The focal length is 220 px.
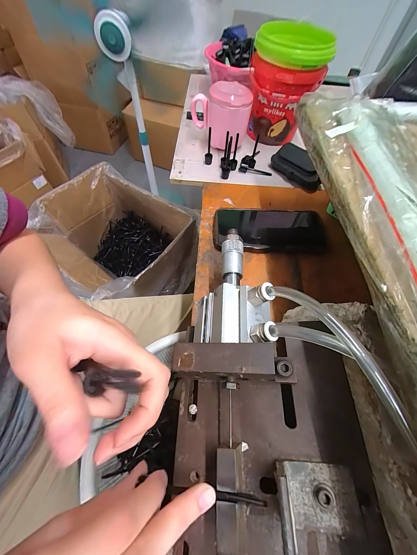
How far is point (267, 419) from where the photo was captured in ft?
0.591

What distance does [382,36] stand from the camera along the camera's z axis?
3.697ft

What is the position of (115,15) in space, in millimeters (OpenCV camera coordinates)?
(-270, -763, 626)

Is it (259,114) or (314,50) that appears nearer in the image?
(314,50)

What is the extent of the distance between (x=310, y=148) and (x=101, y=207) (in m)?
0.882

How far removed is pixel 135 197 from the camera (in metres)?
0.844

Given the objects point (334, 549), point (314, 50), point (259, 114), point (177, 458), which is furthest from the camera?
point (259, 114)

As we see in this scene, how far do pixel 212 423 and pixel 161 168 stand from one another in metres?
1.681

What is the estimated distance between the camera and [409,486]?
151 millimetres

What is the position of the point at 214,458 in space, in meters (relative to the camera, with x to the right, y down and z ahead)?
(0.005, 0.149, 0.177)

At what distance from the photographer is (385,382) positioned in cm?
11.9

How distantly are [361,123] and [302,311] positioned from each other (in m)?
0.190

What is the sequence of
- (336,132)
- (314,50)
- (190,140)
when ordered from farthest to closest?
(190,140) → (314,50) → (336,132)

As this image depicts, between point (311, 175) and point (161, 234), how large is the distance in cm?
69.2

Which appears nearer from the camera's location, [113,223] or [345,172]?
[345,172]

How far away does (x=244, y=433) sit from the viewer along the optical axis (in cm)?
17.9

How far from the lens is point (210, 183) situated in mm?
394

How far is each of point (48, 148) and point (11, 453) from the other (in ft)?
5.034

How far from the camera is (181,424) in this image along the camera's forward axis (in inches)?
7.65

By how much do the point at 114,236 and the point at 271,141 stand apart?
0.784 meters

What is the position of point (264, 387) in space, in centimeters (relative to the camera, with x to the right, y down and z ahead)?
(5.0, 9.8, 19.1)

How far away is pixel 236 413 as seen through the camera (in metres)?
0.187

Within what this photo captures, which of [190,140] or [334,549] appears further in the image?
[190,140]
